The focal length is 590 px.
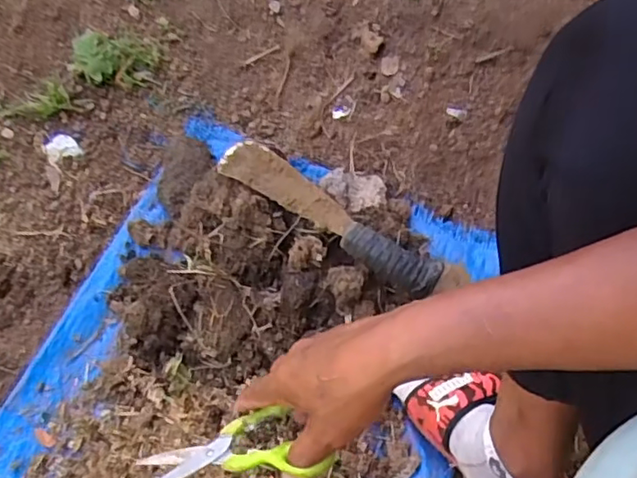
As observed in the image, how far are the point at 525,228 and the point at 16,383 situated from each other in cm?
55.9

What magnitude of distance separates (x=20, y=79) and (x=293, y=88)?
0.38m

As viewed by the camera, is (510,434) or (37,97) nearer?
(510,434)

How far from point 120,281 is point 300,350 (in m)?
0.38

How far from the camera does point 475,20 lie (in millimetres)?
913

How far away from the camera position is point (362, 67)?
36.61 inches

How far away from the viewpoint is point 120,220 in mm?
771

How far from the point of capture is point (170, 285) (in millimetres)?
681

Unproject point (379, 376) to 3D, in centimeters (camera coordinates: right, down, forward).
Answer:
(3.7, 8.4, 35.7)

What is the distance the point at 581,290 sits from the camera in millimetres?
321

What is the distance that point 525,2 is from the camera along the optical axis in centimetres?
91.7

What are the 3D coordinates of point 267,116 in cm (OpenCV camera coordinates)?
(-7.1, -17.4, 87.3)

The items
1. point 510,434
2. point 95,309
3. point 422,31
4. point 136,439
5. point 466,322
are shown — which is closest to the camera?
point 466,322

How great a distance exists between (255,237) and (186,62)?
0.39 metres

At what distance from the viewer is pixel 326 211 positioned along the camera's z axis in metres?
0.64

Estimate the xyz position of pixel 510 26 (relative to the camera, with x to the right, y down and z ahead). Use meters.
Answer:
(0.291, -0.321, 0.903)

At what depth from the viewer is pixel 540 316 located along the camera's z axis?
32.5cm

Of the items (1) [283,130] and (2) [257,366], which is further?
(1) [283,130]

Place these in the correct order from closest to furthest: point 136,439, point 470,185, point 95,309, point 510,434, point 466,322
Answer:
point 466,322
point 510,434
point 136,439
point 95,309
point 470,185

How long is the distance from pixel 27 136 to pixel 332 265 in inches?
18.27

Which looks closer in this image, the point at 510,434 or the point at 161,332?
the point at 510,434

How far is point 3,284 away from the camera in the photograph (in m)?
0.72

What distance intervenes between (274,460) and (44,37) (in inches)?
30.43
